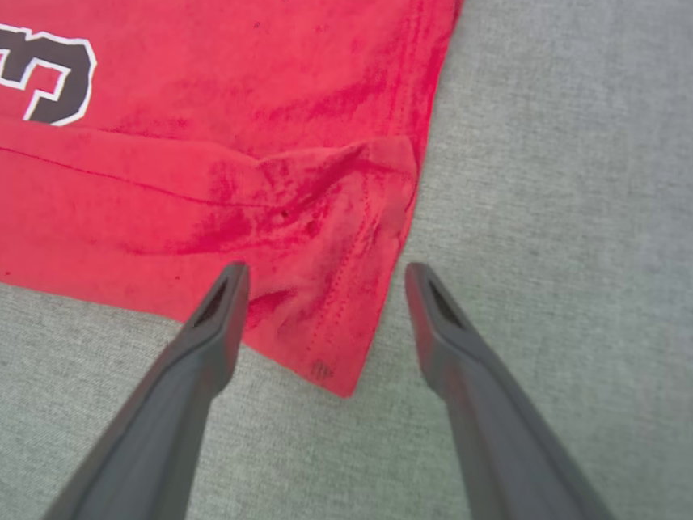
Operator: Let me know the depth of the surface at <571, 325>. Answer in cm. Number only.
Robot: 13.9
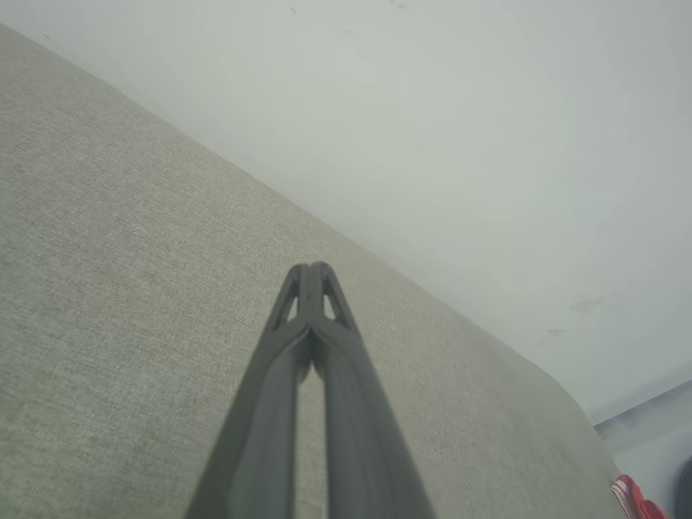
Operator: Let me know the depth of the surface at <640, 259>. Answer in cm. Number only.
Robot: 74.2
